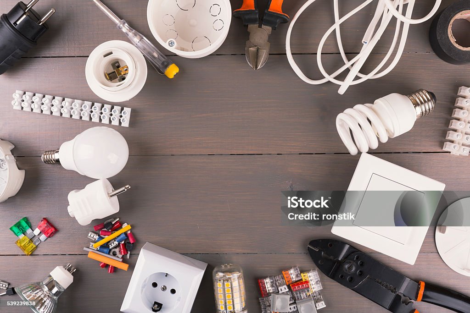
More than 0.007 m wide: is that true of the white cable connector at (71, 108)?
Yes.

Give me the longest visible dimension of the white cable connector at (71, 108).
0.113 m.

